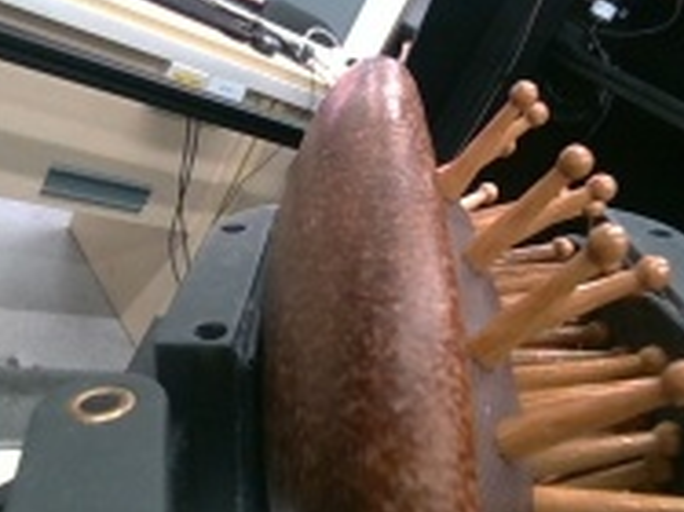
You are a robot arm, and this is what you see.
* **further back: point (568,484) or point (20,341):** point (20,341)
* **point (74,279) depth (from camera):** 196.0 cm
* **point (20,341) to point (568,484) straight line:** 171.3 cm
